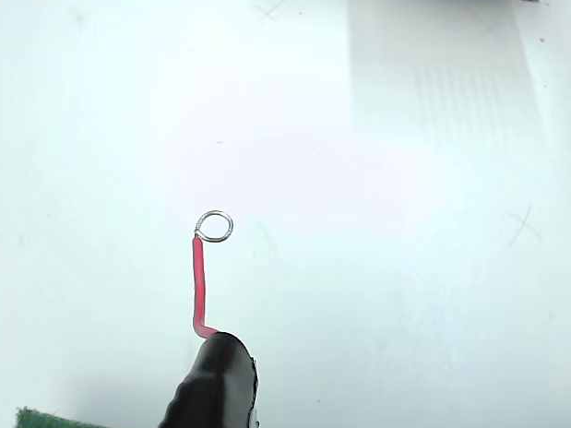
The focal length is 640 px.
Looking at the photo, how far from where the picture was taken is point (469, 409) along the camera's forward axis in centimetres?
22.0

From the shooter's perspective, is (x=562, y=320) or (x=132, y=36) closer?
(x=562, y=320)

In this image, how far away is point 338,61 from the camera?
29.1 cm

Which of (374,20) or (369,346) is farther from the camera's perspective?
(374,20)

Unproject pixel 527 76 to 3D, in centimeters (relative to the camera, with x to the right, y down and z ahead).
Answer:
(11.8, -6.8, 28.5)

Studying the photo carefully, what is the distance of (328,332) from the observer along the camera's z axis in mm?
236

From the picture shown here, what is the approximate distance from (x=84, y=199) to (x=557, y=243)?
0.204 meters

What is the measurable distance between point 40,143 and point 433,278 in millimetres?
187

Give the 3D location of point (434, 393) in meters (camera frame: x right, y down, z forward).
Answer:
(0.055, 0.067, 0.224)

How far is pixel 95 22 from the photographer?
311 mm

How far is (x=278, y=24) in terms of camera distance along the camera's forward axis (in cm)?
30.3

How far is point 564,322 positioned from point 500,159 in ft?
0.257

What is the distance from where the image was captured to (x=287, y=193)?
0.262 m

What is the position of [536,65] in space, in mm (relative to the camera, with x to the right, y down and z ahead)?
(125, -74, 288)

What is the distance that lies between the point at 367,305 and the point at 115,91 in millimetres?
154

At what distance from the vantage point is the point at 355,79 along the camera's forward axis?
286 mm

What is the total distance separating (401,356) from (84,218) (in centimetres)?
14.3

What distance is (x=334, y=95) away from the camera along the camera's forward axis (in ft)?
0.927

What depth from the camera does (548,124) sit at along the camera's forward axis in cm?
27.3

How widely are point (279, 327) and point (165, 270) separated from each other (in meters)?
0.051
